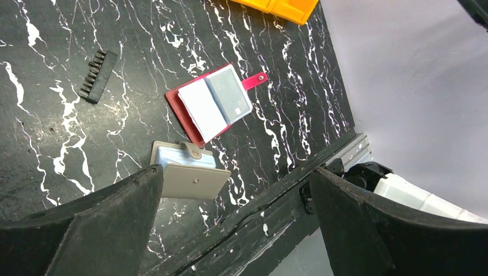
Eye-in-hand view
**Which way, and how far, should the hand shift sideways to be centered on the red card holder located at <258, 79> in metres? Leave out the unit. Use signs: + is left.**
-0.041

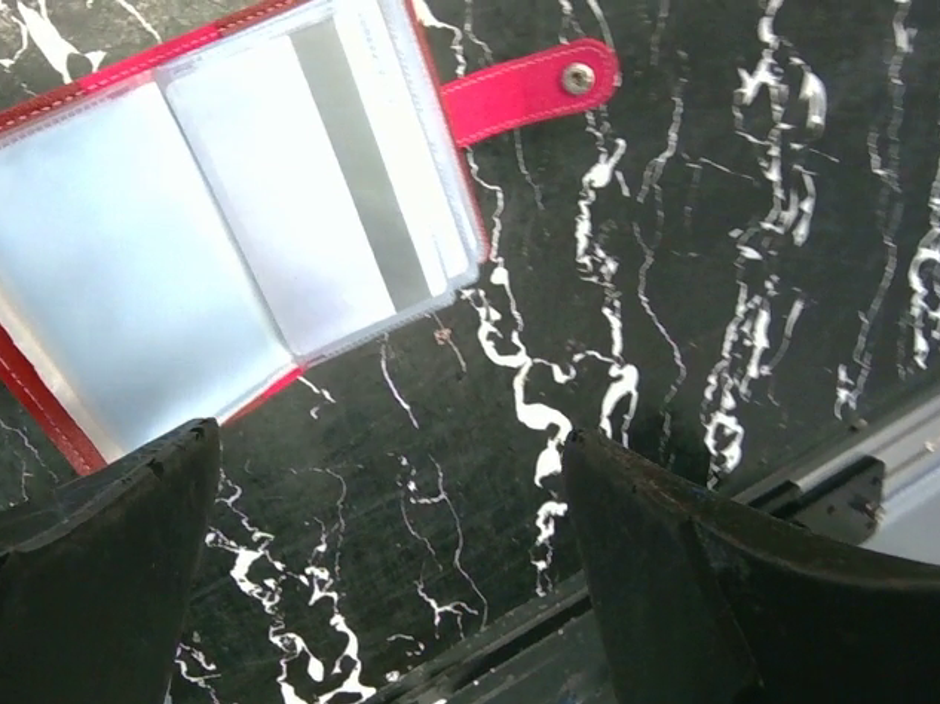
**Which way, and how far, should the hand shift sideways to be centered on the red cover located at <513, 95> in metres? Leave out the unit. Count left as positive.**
-0.041

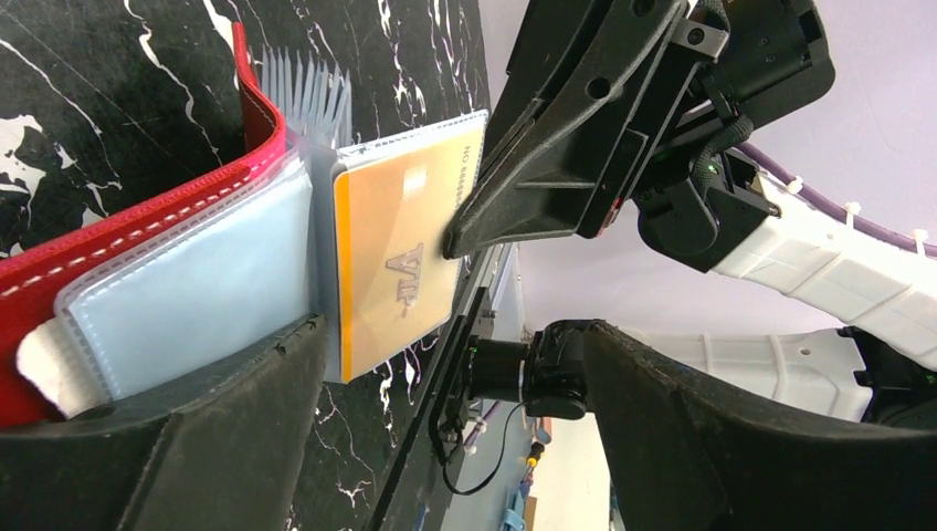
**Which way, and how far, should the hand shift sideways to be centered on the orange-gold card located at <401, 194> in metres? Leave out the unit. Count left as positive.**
+0.014

